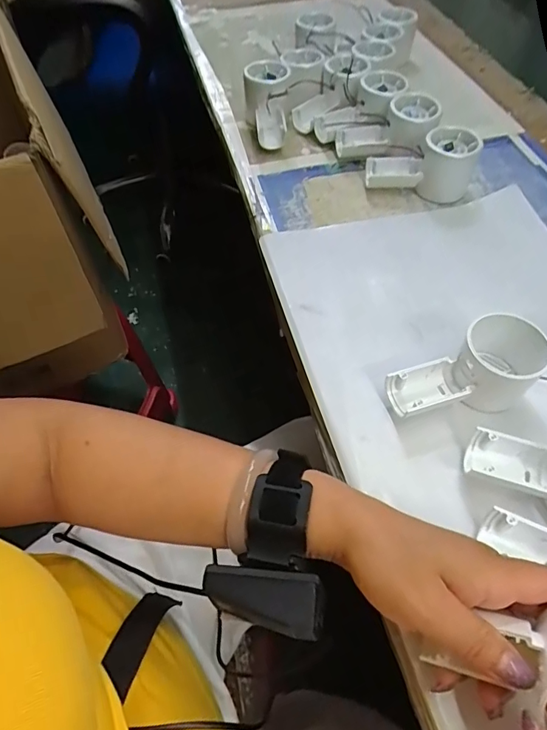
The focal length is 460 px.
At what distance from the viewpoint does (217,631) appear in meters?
0.42

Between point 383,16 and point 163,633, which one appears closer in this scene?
point 163,633

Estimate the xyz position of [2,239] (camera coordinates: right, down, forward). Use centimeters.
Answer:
(-25.3, -11.7, 42.7)

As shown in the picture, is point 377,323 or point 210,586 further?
point 377,323

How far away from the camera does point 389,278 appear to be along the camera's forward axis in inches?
16.92

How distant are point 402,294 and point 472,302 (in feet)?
0.22

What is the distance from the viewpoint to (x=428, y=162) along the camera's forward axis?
1.606ft

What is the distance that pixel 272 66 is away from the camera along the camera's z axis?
56.5 cm

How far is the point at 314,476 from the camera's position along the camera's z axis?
0.946 ft

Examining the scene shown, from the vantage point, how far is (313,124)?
557mm

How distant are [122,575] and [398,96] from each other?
0.58m

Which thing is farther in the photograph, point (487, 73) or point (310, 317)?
point (487, 73)

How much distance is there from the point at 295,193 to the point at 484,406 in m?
0.30

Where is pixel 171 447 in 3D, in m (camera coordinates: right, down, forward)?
(-0.068, 0.055, 0.304)

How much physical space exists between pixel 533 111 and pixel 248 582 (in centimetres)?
68.5

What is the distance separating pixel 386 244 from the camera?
45.9cm

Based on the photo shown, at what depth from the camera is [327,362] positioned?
39.1 centimetres

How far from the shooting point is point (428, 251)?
452 mm

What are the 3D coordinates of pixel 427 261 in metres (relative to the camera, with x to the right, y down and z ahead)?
(0.149, -0.100, 0.443)

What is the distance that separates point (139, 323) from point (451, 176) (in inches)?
42.11

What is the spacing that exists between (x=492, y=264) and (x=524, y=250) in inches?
1.69

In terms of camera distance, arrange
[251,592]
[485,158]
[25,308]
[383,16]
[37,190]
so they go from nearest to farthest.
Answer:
1. [251,592]
2. [37,190]
3. [25,308]
4. [485,158]
5. [383,16]

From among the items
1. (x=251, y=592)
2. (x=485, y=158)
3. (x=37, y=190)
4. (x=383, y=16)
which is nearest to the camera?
(x=251, y=592)
